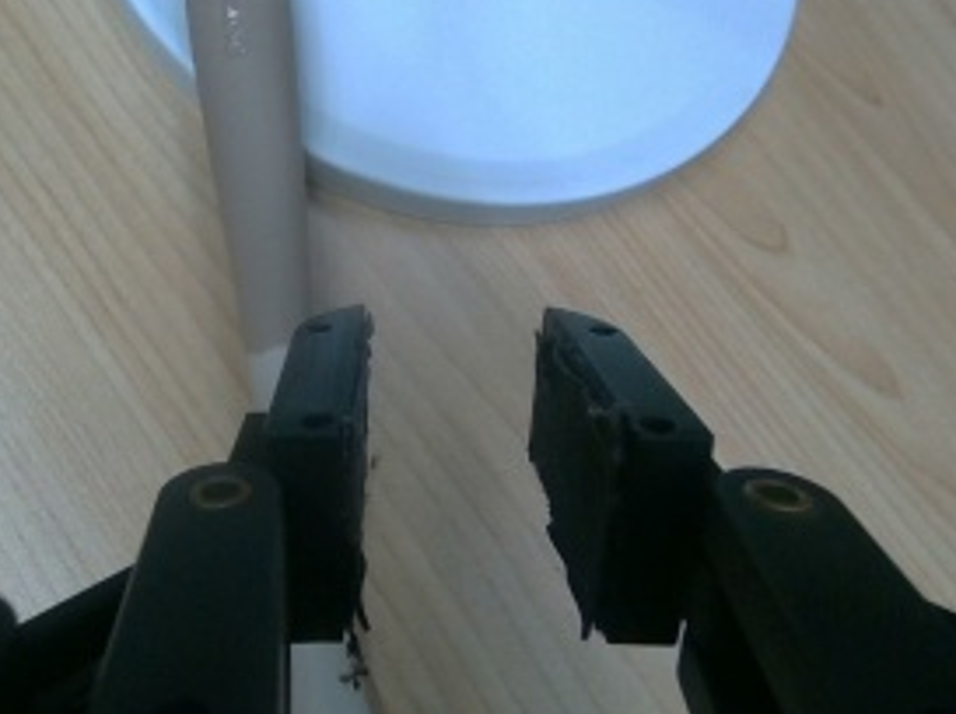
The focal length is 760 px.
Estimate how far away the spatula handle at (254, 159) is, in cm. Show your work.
Physical size ≈ 2.1 cm
Edge pixels: (210, 166), (304, 153)
Size in the image = sqrt((304 - 210)^2 + (166 - 153)^2) = 95 px
Depth = focal length * physical size / size in the image = 760 * 2.1 / 95 = 16.8 cm
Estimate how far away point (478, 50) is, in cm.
20.0
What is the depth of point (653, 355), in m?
0.200
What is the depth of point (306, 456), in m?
0.075
